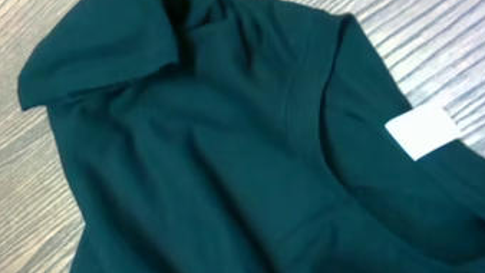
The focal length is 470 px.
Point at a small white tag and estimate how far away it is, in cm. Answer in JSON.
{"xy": [422, 128], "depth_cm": 28.7}
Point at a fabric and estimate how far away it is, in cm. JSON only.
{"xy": [286, 249], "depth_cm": 30.9}
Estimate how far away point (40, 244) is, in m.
0.388
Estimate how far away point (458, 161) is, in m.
0.276
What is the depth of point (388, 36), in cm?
30.5
